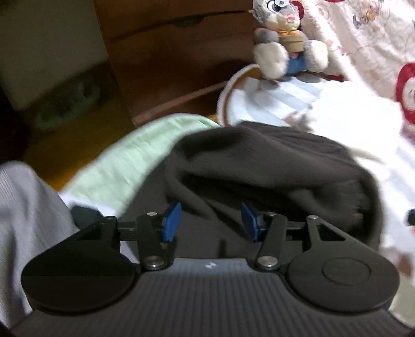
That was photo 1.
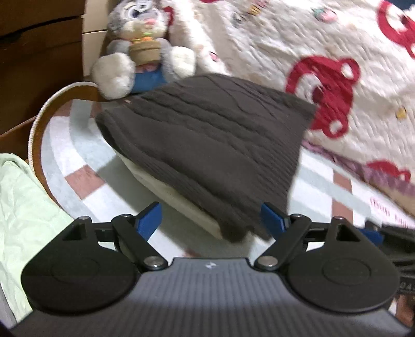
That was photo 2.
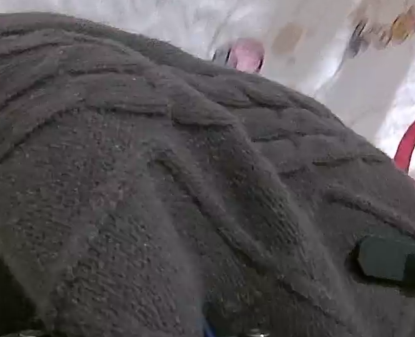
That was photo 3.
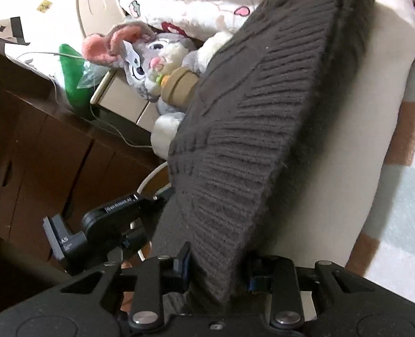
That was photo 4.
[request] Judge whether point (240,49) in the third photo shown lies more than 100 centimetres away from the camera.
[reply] no
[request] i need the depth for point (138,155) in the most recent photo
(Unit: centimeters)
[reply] approx. 59 centimetres
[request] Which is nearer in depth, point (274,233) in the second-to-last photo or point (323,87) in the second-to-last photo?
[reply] point (274,233) in the second-to-last photo
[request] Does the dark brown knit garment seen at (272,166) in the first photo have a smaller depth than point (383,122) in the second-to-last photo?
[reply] yes
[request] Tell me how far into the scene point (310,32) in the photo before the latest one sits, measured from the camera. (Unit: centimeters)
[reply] approx. 55 centimetres
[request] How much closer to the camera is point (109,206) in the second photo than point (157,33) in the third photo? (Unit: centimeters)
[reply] 22 centimetres
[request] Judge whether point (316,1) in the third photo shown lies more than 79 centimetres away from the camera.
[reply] no
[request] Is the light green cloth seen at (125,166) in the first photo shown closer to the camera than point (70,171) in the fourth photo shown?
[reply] yes
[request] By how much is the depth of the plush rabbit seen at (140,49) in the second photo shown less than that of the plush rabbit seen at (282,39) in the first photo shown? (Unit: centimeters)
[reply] 6 centimetres
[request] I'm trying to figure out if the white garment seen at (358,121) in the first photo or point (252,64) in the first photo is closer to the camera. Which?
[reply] the white garment seen at (358,121) in the first photo
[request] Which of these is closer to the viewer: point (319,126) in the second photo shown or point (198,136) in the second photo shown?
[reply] point (198,136) in the second photo shown
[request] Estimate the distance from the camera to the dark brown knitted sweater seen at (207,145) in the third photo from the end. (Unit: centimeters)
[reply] approx. 23 centimetres
